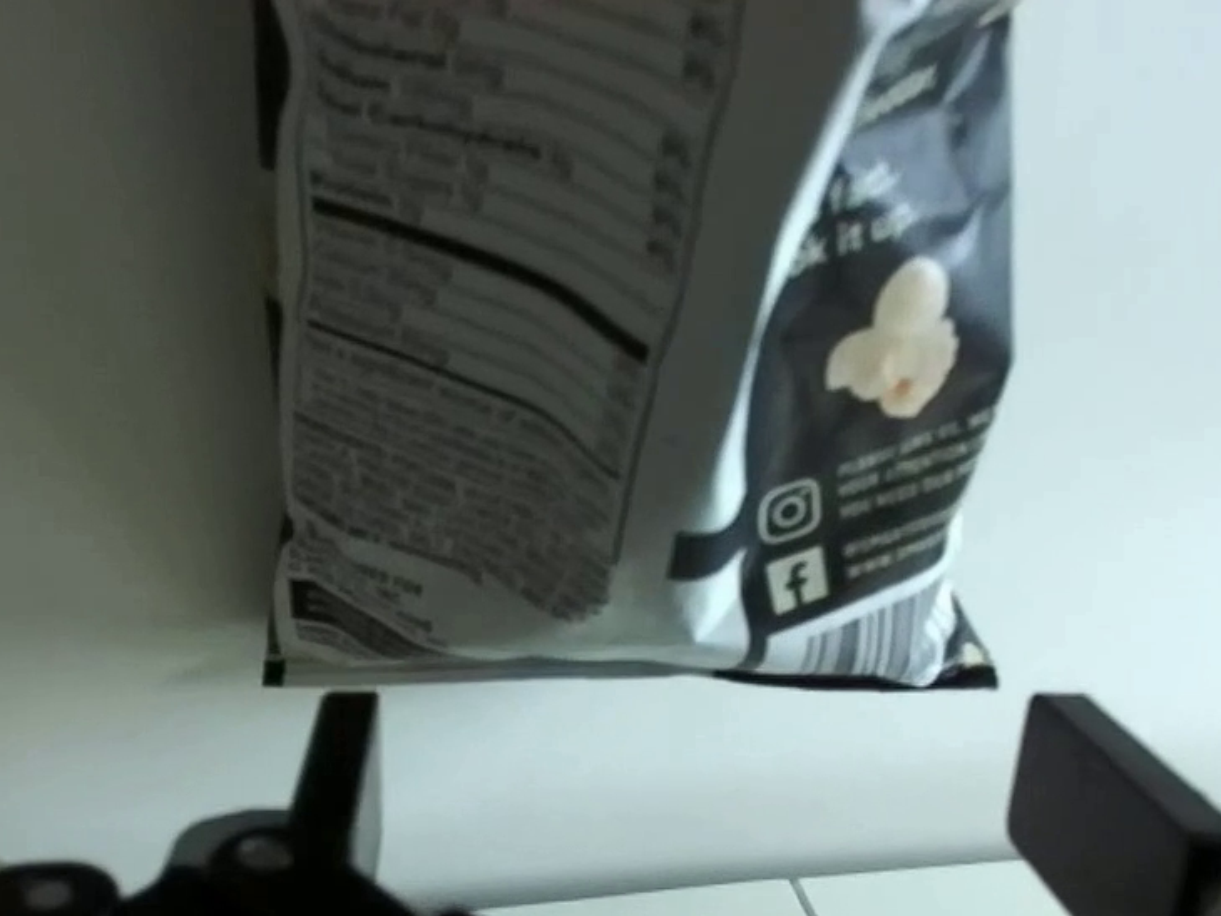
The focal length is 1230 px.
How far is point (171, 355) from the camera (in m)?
0.188
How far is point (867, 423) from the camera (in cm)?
15.6
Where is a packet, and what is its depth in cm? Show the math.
Position in the image: (489, 336)
Endpoints: (277, 340), (1013, 344)
Size in pixels = sqrt((1013 - 277)**2 + (344 - 340)**2) = 736 px
True size ~ 9.6 cm
Distance = focal length * true size / size in pixels = 1230 * 9.6 / 736 = 16.0 cm
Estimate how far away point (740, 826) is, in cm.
27.7
